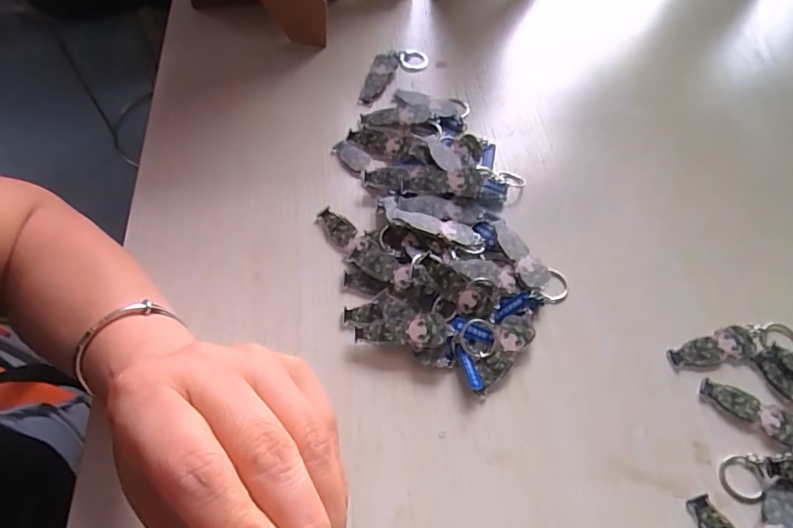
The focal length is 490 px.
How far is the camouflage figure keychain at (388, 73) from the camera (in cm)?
44.9
